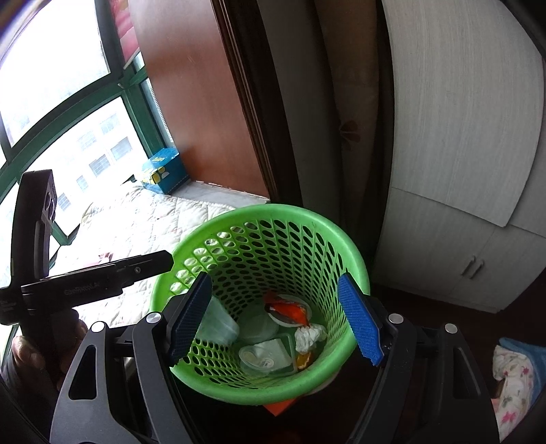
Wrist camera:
**Question:** Which of these is closer to the viewer: point x=263, y=212 or point x=353, y=373?
**Answer:** point x=263, y=212

**Question:** Estimate the extra distance from the camera to point x=284, y=288 compared with point x=245, y=63.
**Answer:** 0.180 meters

**Question:** Report the depth value at point x=213, y=184.
**Answer:** 0.528 meters

